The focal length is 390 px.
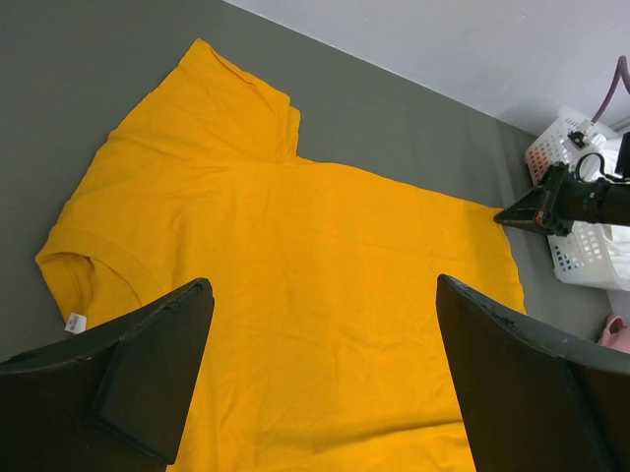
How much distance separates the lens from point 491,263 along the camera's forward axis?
1.978 feet

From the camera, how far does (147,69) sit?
41.9 centimetres

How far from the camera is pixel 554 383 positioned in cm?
7.1

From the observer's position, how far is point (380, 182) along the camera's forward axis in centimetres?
53.8

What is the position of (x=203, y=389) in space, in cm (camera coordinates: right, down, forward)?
(-10.2, 13.4, 33.4)

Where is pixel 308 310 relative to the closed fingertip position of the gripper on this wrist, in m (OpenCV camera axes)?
(-0.013, 0.060, 0.267)

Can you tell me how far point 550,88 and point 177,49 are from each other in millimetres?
648

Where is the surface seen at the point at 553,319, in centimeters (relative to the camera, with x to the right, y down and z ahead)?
(39.2, 13.8, 63.9)

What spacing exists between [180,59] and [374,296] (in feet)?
1.187

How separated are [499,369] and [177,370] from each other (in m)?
0.089

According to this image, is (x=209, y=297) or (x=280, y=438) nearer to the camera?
(x=209, y=297)

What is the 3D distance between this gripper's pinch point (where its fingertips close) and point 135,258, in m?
0.255

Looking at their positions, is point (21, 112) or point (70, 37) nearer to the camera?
point (21, 112)

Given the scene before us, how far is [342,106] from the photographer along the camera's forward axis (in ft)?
1.822

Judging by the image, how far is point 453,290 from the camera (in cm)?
12.8

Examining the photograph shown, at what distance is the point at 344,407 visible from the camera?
397mm

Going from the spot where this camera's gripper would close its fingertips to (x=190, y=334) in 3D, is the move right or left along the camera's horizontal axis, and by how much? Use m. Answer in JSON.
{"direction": "left", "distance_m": 0.043}

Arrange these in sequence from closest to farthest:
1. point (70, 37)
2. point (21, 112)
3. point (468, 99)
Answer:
point (21, 112) → point (70, 37) → point (468, 99)

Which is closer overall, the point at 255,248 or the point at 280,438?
the point at 280,438

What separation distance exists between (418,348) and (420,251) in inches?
5.25

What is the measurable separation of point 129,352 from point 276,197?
36.5cm

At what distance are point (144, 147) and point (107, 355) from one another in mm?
347

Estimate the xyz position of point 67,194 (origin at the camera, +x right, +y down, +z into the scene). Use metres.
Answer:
(-0.224, -0.038, 0.338)

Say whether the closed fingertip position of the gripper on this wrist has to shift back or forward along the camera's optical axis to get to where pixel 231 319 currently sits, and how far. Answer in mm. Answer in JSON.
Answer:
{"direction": "forward", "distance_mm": 220}

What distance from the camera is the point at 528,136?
2.674 feet

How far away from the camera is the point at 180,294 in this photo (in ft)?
0.397

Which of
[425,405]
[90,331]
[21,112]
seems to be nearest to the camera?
[90,331]
